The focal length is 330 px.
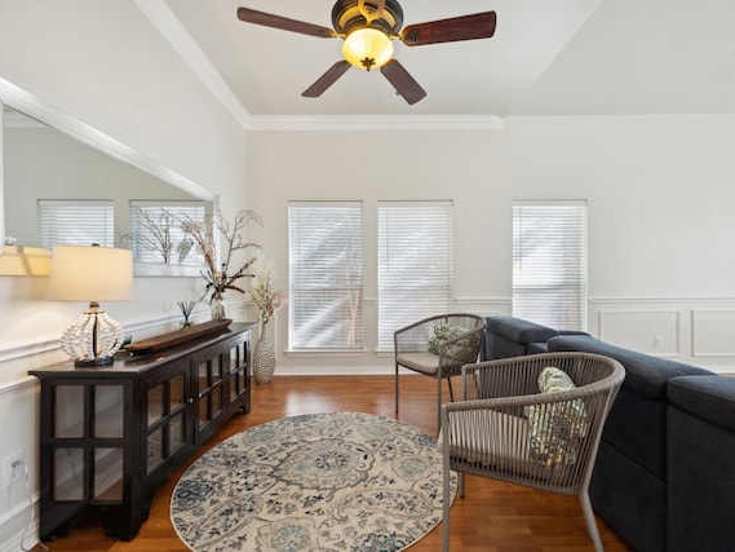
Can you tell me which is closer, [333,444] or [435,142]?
[333,444]

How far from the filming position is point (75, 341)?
151 cm

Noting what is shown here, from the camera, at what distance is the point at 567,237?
4.04 meters

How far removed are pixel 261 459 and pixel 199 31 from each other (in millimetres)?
3142

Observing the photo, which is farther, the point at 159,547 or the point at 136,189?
the point at 136,189

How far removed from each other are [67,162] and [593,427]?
8.58ft

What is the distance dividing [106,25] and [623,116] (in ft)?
16.6

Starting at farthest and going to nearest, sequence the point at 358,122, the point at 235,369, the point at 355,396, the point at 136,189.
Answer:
1. the point at 358,122
2. the point at 355,396
3. the point at 235,369
4. the point at 136,189

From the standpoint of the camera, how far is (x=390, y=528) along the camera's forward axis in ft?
5.13

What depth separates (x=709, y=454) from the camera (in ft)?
3.45

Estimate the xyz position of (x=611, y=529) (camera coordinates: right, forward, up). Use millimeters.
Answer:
(1151, 1562, -1194)

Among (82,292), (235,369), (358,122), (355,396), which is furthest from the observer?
(358,122)

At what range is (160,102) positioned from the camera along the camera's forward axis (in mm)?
2382

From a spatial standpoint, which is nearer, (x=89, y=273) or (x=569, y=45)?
(x=89, y=273)

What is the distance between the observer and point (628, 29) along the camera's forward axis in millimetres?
2631

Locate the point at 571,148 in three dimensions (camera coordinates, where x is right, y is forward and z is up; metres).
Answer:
(2.48, 4.03, 1.55)

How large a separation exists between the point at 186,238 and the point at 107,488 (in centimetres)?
176

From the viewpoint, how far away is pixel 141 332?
2194 mm

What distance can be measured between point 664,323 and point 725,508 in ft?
12.8

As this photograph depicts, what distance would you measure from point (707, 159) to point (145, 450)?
6124mm

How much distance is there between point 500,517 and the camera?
5.40 ft

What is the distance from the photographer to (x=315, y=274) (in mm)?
4010

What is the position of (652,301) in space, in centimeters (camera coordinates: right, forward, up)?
(344, 399, -31)
